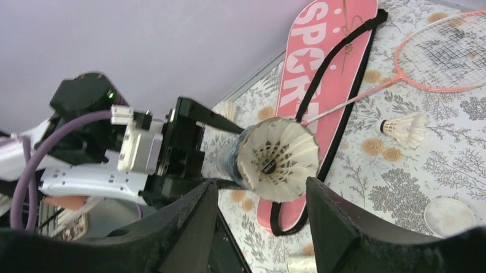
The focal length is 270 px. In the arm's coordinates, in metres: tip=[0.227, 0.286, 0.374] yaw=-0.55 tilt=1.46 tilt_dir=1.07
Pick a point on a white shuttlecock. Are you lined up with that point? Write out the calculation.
White shuttlecock: pixel (278, 150)
Going straight down, the gripper lands at: (361, 271)
Offset right in the image ~ -0.014 m
Offset up in the image ~ 0.061 m
Image right, in the arm's axes = (cos(yaw), sin(yaw)) = (cos(-0.55), sin(-0.55)) = (0.853, -0.523)
Image up, in the arm's axes = (-sin(yaw), cos(yaw)) = (0.523, 0.853)
Move = offset right * image right + offset up * image up = -0.014 * (0.853, -0.523) + 0.061 * (0.523, 0.853) = (0.020, 0.059) m
New position = tip + move = (0.227, 0.286) + (0.020, 0.059) = (0.247, 0.345) m
Distance to move = sqrt(0.020**2 + 0.059**2) = 0.062 m
Lined up (within 0.02 m)? 0.062 >= 0.02, so no
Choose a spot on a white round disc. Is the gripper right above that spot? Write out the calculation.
White round disc: pixel (448, 215)
Going straight down, the gripper lands at: (361, 271)
Offset right in the image ~ 0.148 m
Offset up in the image ~ 0.071 m
Image right, in the arm's axes = (cos(yaw), sin(yaw)) = (cos(-0.55), sin(-0.55)) = (0.853, -0.523)
Image up, in the arm's axes = (-sin(yaw), cos(yaw)) = (0.523, 0.853)
Move = offset right * image right + offset up * image up = 0.148 * (0.853, -0.523) + 0.071 * (0.523, 0.853) = (0.163, -0.017) m
New position = tip + move = (0.227, 0.286) + (0.163, -0.017) = (0.390, 0.269) m
Distance to move = sqrt(0.163**2 + (-0.017)**2) = 0.164 m
Lined up (within 0.02 m)? 0.164 >= 0.02, so no
